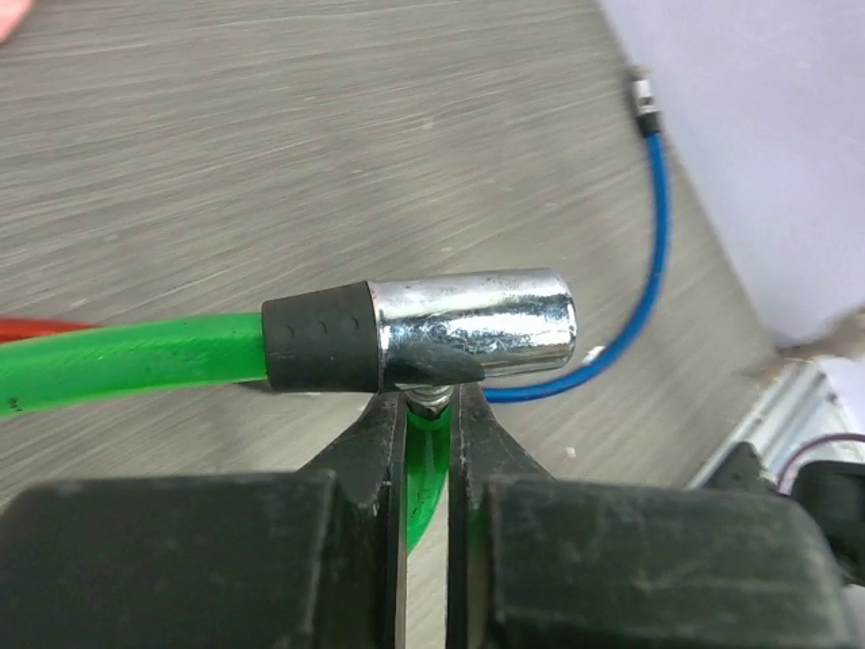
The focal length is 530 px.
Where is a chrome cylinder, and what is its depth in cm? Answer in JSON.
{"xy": [452, 330], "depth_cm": 9.6}
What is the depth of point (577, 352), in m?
0.47
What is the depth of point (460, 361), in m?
0.10
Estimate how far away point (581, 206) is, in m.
0.52
